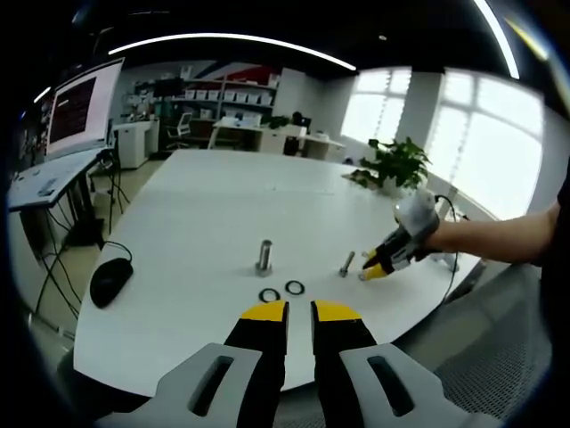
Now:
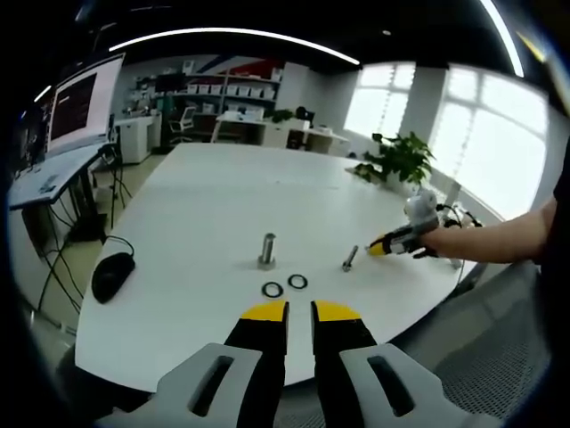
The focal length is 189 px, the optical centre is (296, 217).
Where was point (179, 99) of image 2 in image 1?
[177, 104]
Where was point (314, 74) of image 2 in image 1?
[311, 80]
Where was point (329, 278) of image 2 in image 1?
[326, 284]
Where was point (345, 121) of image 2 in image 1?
[341, 127]
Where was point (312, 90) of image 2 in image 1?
[309, 96]
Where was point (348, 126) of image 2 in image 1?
[345, 132]
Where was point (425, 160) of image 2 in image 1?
[421, 165]
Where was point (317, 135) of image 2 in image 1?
[314, 142]
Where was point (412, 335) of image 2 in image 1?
[410, 339]
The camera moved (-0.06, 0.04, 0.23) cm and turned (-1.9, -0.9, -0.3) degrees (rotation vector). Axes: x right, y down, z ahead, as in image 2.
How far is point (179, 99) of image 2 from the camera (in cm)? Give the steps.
Match in image 1: (177, 104)
Lens distortion: too large to triangulate
Estimated depth ≈ 368.5 cm
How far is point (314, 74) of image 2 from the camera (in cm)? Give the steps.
Match in image 1: (311, 80)
Lens distortion: too large to triangulate
Estimated depth ≈ 458.4 cm
